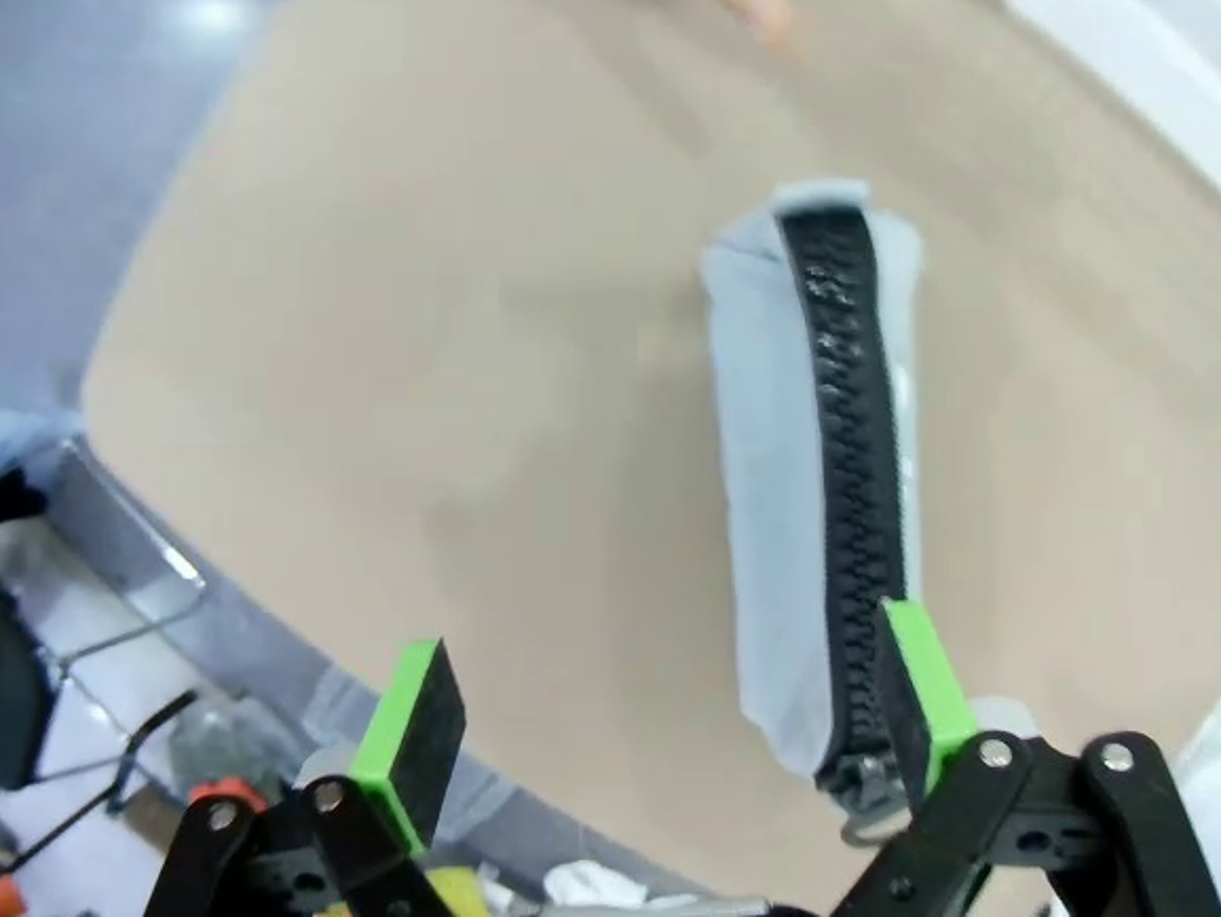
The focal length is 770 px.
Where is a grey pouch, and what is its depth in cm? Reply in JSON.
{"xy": [812, 277], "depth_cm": 22.0}
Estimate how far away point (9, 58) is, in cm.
129.1
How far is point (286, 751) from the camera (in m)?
1.268
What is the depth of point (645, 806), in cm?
33.4
